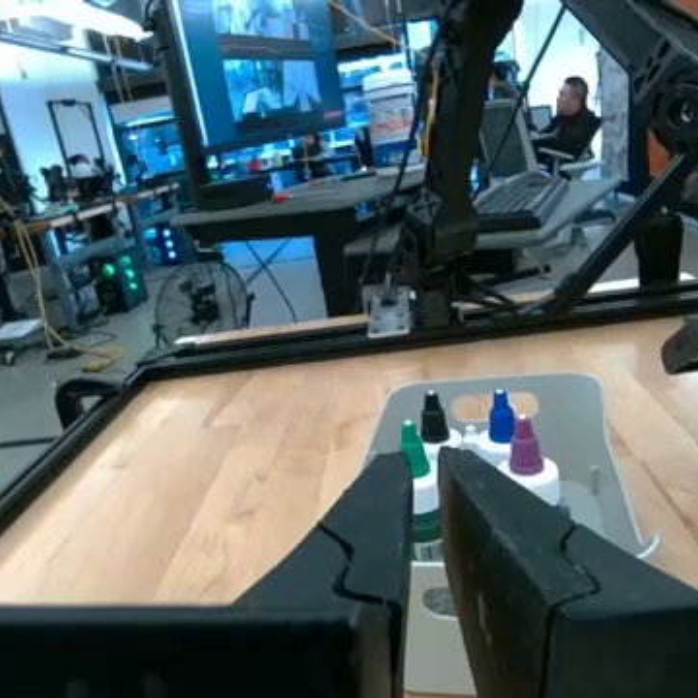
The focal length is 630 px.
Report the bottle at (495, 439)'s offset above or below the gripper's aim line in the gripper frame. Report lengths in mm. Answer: Go 92 mm down.
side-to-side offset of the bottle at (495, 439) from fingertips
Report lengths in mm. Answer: Close to 57 mm to the right.
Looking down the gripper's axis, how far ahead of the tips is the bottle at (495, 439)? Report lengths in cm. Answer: The bottle at (495, 439): 18.6 cm.
